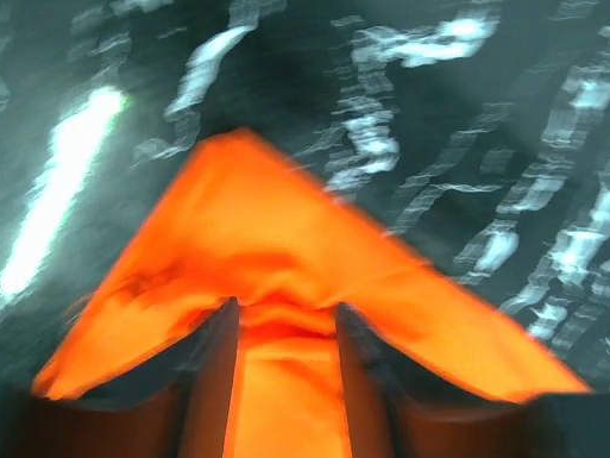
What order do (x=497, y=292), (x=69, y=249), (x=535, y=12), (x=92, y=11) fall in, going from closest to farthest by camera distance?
(x=92, y=11) → (x=69, y=249) → (x=535, y=12) → (x=497, y=292)

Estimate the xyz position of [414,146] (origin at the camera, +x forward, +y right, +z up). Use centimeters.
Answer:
(25.5, 5.9, 4.4)

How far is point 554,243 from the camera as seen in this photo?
0.296 metres

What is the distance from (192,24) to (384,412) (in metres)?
0.200

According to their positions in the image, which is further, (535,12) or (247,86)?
(535,12)

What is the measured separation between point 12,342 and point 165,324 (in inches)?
3.33

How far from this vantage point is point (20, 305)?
230mm

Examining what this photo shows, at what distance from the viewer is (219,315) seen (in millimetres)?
126

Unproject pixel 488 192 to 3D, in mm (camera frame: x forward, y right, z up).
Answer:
(273, 107, 21)

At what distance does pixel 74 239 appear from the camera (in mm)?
227

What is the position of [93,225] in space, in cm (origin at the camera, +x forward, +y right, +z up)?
(22.7, -10.5, 0.2)

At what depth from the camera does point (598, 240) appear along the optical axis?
30.3 cm

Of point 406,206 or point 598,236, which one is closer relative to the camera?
point 406,206

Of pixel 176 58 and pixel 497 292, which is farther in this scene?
pixel 497 292

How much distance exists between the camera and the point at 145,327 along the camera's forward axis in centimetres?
23.0

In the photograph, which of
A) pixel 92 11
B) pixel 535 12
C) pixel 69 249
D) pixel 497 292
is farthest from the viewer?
pixel 497 292

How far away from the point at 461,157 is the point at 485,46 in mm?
58

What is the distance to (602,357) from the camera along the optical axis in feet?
1.103

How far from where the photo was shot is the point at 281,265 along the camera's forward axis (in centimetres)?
24.2

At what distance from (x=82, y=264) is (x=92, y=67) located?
3.76 inches

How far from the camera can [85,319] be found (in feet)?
0.774

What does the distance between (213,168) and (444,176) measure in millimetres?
128

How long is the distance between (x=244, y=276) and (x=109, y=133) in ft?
0.311
